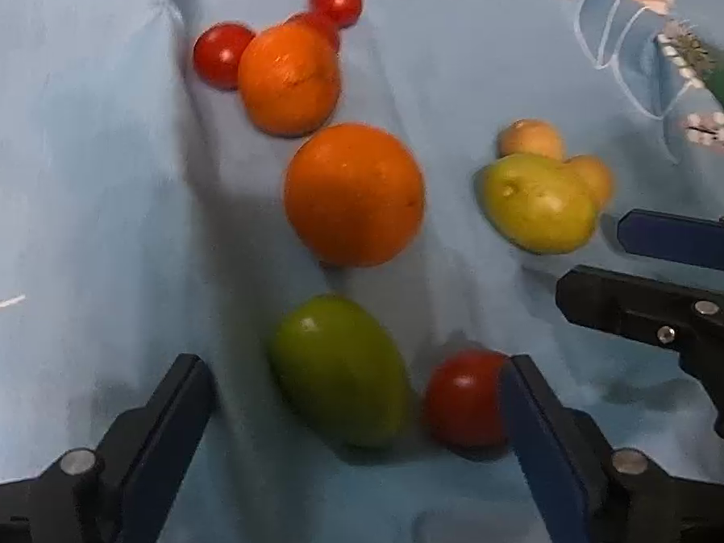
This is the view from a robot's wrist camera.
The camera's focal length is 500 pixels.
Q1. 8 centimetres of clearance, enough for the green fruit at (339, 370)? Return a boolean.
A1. True

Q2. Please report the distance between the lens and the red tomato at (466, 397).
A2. 12.8 centimetres

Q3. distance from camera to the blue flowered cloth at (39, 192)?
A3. 15.1 centimetres

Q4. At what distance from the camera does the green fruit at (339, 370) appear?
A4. 12.2 centimetres

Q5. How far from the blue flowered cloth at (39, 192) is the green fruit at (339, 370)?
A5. 12.5 centimetres

